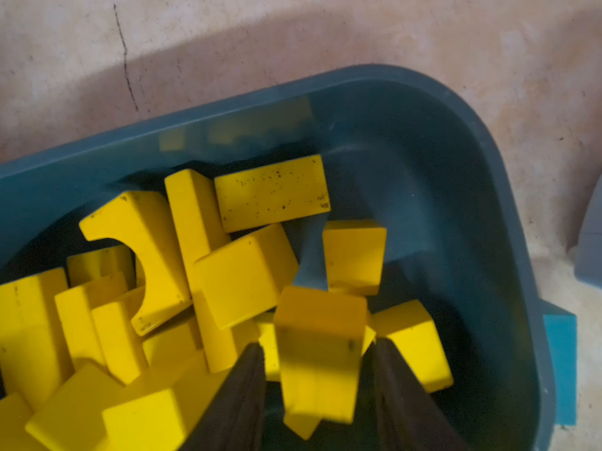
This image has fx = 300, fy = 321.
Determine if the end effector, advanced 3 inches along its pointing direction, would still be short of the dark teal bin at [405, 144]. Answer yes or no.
Yes
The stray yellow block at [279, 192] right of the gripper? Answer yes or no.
No
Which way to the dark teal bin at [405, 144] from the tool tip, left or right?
Right
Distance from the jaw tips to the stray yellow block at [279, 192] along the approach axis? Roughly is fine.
Approximately 8 centimetres
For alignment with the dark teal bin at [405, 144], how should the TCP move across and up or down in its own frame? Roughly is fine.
Right by 5 centimetres; up by 4 centimetres
